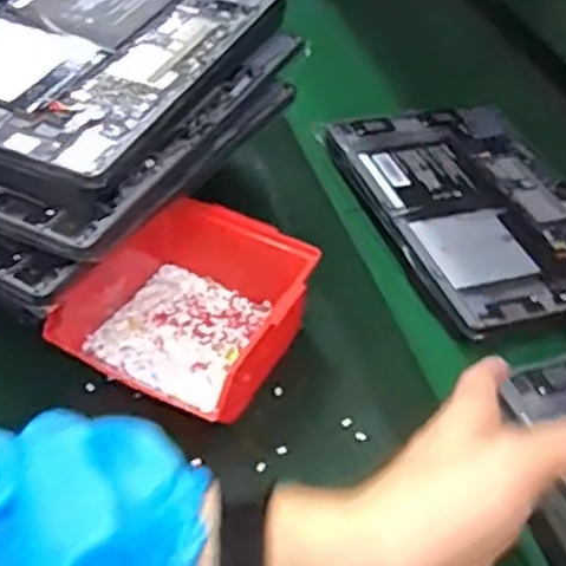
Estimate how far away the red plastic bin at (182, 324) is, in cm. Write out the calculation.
Edges: (79, 276), (271, 372)
True size ≈ 13.4 cm
Apparent size = √((271 - 79)² + (372 - 276)²) = 215 px
Focal length ≈ 820 px
Depth = focal length × true size / apparent size = 820 × 13.4 / 215 = 51.1 cm
